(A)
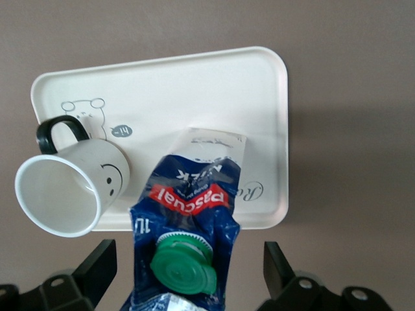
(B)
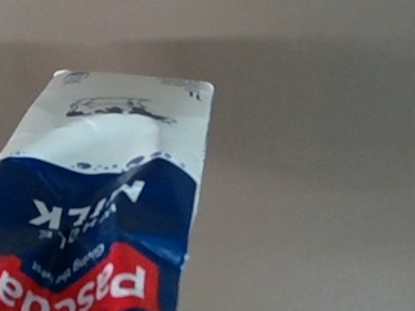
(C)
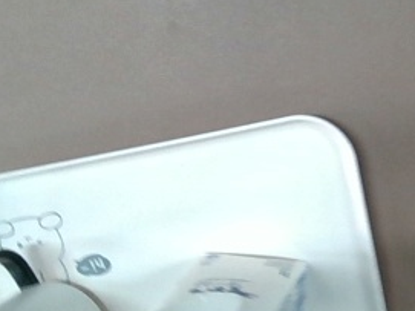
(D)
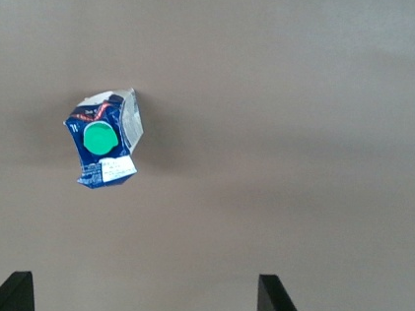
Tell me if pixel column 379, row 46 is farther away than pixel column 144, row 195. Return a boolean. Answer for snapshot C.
False
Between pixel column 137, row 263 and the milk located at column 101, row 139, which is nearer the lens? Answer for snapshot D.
The milk located at column 101, row 139
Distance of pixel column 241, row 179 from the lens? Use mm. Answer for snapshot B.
427 mm
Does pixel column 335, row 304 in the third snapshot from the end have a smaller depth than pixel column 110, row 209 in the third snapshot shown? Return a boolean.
False
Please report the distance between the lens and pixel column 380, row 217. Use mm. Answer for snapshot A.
312 mm
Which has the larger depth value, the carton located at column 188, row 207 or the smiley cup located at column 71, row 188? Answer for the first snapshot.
The smiley cup
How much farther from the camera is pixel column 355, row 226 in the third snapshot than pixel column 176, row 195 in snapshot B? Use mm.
207 mm
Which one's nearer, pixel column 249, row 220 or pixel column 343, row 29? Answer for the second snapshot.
Pixel column 343, row 29
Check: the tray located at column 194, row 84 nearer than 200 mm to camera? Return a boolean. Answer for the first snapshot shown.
False
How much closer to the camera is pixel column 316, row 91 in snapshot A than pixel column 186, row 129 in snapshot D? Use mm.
309 mm
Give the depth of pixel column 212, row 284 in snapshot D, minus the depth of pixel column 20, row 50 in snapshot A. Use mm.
367 mm
